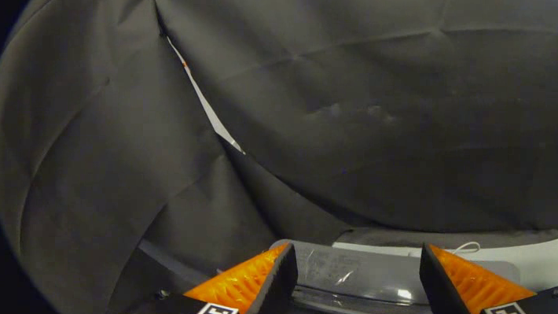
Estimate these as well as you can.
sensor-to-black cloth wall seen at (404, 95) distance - 21 inches
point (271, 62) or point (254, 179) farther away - point (254, 179)
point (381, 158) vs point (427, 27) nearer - point (427, 27)
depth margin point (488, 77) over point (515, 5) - 6 inches
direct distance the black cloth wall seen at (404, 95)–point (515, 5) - 15 inches
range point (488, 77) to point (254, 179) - 28 inches
